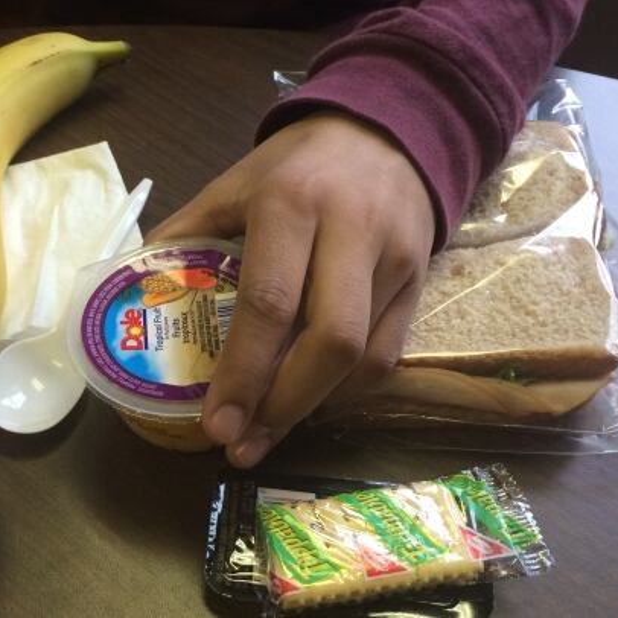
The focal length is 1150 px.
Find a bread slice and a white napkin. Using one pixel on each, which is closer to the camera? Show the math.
Bread slice: pixel (475, 395), depth ≈ 41.5 cm
White napkin: pixel (29, 230), depth ≈ 48.7 cm
Compare the depths: 41.5 < 48.7
Closer to the camera: bread slice
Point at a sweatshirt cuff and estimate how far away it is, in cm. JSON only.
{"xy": [407, 117], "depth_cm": 43.2}
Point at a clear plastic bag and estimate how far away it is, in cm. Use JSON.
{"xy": [530, 315], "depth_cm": 43.8}
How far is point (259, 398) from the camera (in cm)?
37.8
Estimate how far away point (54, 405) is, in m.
0.424
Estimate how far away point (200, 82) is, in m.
0.555
